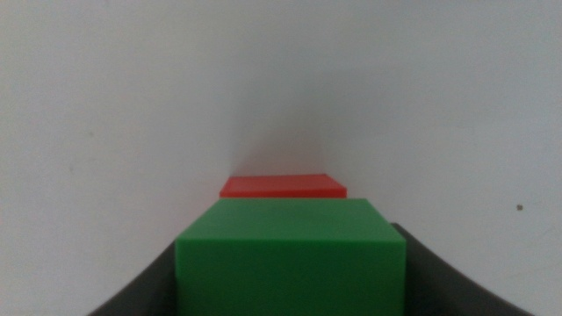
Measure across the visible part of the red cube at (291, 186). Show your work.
Real size ≈ 5.9 cm
Edge pixels: (223, 186), (344, 186)
Apparent size = 344 - 223 = 121 px
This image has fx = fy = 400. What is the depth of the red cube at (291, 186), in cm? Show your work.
Distance = focal length × real size / apparent size = 400 × 5.9 / 121 = 19.5 cm
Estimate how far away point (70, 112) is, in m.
0.19
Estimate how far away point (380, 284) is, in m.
0.09
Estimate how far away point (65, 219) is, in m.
0.19
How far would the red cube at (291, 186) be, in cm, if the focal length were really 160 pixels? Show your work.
Distance = focal length × real size / apparent size = 160 × 5.9 / 121 = 7.8 cm
